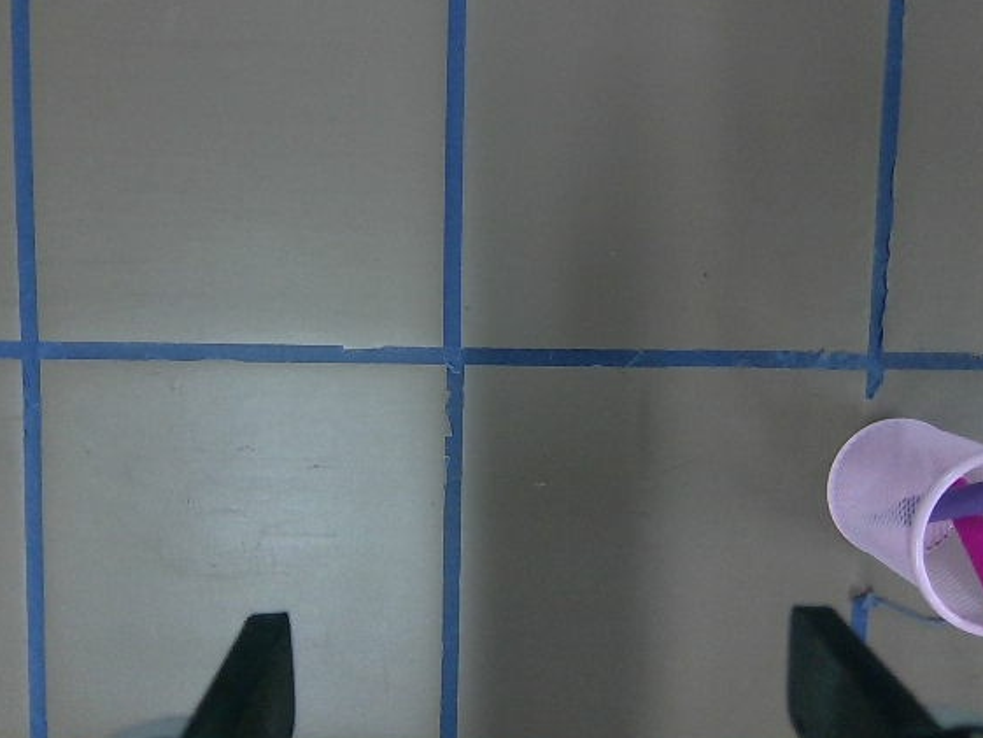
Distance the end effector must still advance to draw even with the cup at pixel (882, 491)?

250 mm

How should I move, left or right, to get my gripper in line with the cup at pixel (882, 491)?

right

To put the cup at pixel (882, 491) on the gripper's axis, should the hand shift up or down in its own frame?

down

